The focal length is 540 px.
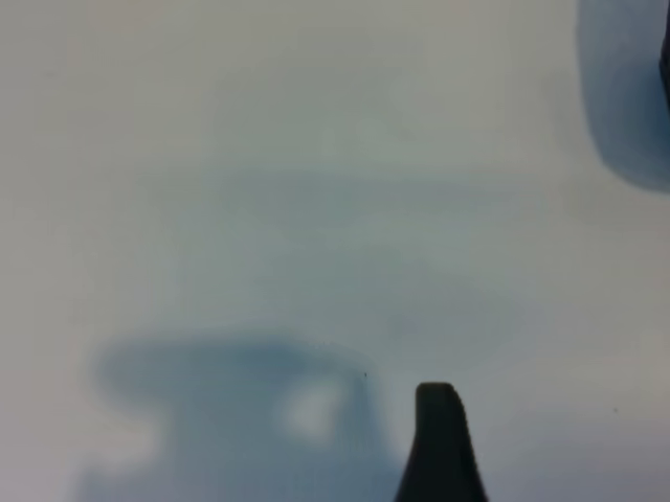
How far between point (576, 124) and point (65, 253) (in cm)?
34.5

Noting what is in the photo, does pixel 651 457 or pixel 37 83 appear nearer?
pixel 651 457

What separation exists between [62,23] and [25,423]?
0.961 ft

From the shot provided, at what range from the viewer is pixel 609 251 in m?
0.330

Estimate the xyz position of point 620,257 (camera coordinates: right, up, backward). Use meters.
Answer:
(0.168, -0.012, -0.328)

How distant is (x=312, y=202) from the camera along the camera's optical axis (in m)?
0.349

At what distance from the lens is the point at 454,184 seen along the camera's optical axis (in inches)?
13.84

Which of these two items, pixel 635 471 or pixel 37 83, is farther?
pixel 37 83

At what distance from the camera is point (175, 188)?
14.03 inches

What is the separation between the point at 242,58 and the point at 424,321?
235mm

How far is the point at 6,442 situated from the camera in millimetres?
291

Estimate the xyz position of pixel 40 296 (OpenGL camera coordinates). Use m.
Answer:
(-0.181, -0.036, -0.328)

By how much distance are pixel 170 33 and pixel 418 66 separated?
0.189 meters

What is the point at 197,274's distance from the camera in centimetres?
33.2

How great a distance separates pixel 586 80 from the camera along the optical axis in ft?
1.280

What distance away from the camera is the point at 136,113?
382 mm

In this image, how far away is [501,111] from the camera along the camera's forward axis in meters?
0.377

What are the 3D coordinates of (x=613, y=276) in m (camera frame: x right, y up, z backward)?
(0.161, -0.023, -0.323)

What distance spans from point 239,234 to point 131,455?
13.7 cm

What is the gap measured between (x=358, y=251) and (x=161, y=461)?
159 mm
